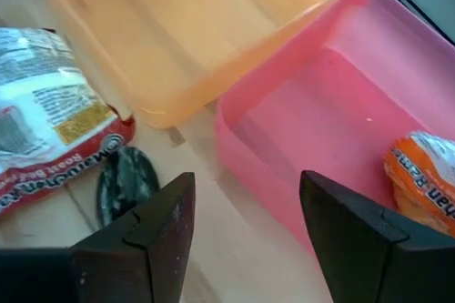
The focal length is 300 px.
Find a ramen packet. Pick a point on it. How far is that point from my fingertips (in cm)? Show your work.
Where the fingertips would meet: pixel (254, 188), depth ≈ 10.9 cm
Ramen packet: pixel (28, 128), depth ≈ 16.5 cm
Forward = object depth - fingertip depth = 16.5 - 10.9 = 5.6 cm
Right of the fingertips ≈ -12.1 cm
Down from the fingertips ≈ -2.3 cm
Distance = sqrt(forward^2 + right^2 + down^2) = sqrt(5.6^2 + (-12.1)^2 + (-2.3)^2) = 13.5 cm
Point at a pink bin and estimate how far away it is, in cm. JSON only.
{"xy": [368, 80], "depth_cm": 28.7}
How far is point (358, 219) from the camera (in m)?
0.069
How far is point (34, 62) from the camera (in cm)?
17.7
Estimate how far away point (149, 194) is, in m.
0.192
